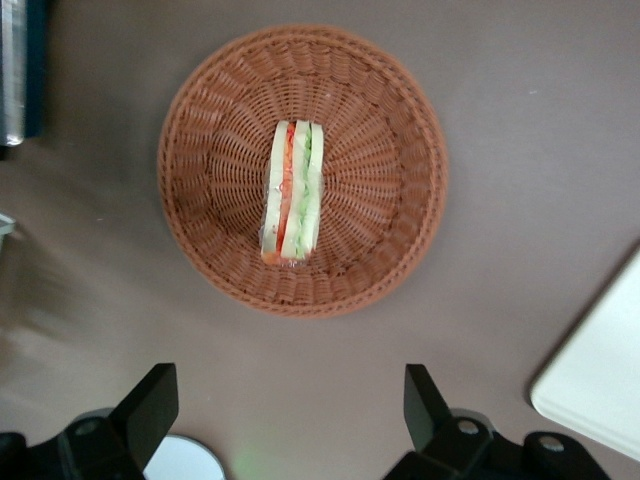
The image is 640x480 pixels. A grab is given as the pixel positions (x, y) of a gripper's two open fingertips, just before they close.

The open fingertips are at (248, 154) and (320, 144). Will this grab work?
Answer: No

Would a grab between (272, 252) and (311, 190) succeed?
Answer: No

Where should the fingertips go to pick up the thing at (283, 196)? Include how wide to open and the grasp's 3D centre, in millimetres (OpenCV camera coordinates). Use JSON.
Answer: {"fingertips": [[247, 208], [339, 223]], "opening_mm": 89, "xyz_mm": [-28, -28, 367]}

